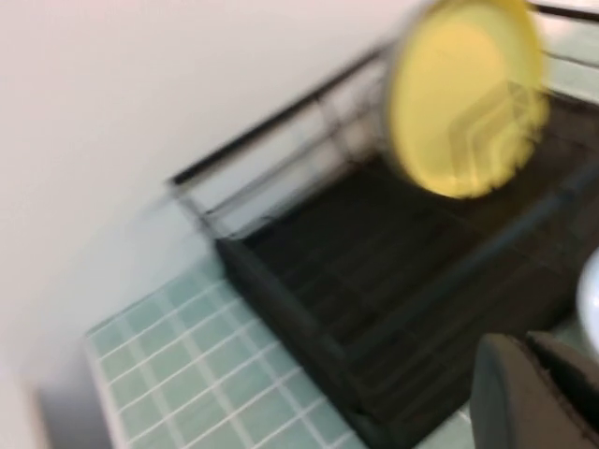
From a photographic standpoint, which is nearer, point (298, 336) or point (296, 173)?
point (298, 336)

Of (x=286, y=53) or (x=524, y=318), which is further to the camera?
(x=286, y=53)

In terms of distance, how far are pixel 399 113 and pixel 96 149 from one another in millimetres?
290

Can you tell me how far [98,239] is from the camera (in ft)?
1.97

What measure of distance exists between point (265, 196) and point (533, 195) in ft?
0.95

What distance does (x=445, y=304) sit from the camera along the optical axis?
0.49 meters

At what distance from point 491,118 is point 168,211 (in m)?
0.35

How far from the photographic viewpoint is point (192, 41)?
21.61 inches

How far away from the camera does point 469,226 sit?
0.56 meters

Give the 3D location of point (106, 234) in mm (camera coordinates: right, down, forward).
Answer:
(-206, 5, 603)

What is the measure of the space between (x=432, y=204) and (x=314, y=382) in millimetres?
235

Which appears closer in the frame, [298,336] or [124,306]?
[298,336]

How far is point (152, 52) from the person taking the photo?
53.7 cm

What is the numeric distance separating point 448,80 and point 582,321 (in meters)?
0.24

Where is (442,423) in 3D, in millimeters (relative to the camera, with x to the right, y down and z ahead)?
(105, 145, 430)

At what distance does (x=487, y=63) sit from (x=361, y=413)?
0.34m

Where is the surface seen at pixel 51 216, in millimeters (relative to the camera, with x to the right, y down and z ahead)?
(-247, -13, 566)

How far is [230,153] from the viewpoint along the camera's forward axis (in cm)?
61.6

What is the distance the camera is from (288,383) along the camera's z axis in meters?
0.51

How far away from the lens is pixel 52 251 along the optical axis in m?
0.58

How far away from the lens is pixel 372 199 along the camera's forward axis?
2.119 ft
